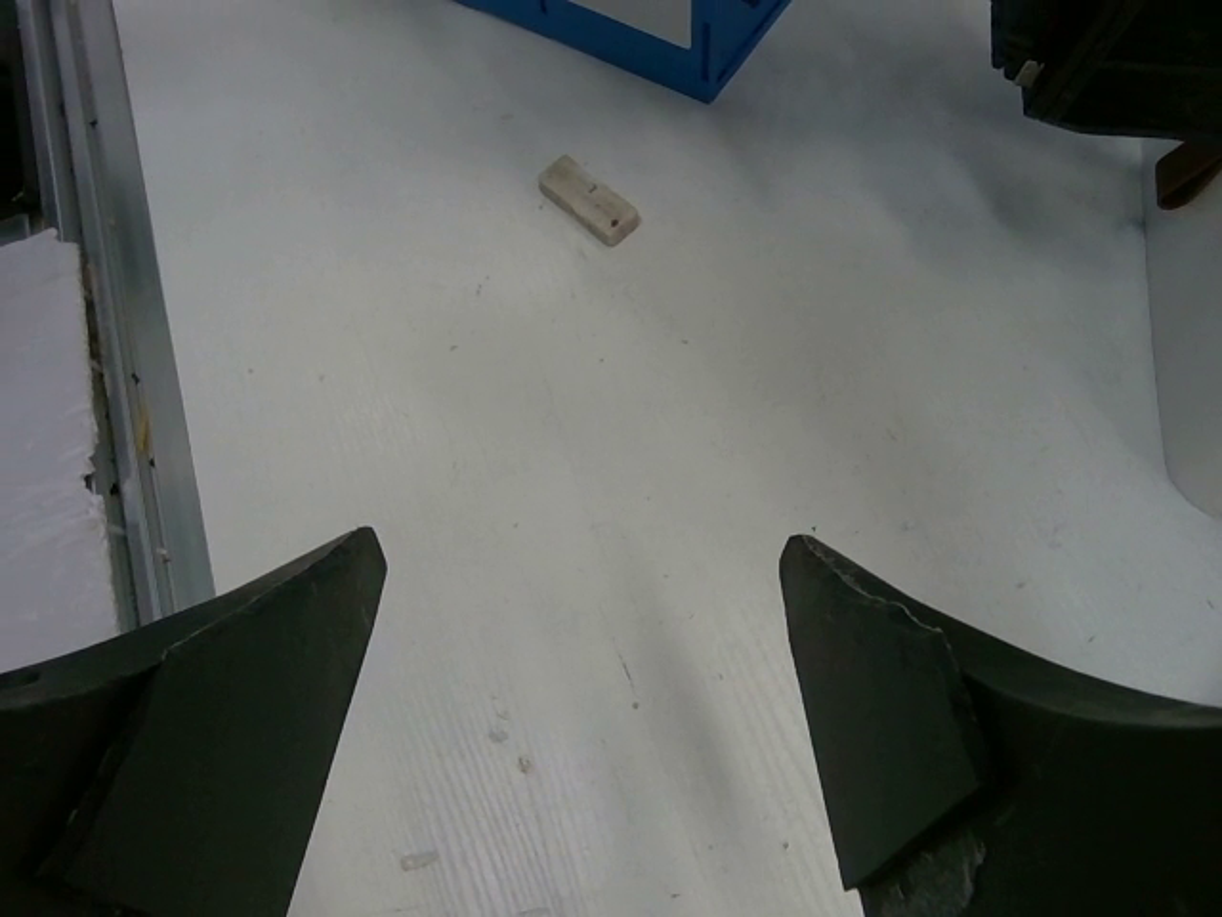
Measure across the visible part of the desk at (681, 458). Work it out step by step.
Actual size ≈ 42.6 cm
Endpoints: (195, 458), (1161, 458)
Size in the image = 1161 − 195 = 966 px
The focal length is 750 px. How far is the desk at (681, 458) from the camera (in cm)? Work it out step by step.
Distance = focal length × actual size / size in the image = 750 × 42.6 / 966 = 33.1 cm
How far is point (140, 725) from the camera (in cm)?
7.5
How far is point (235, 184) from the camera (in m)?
0.411
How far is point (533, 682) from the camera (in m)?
0.298
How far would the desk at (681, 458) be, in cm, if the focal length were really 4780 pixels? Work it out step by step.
Distance = focal length × actual size / size in the image = 4780 × 42.6 / 966 = 210.8 cm
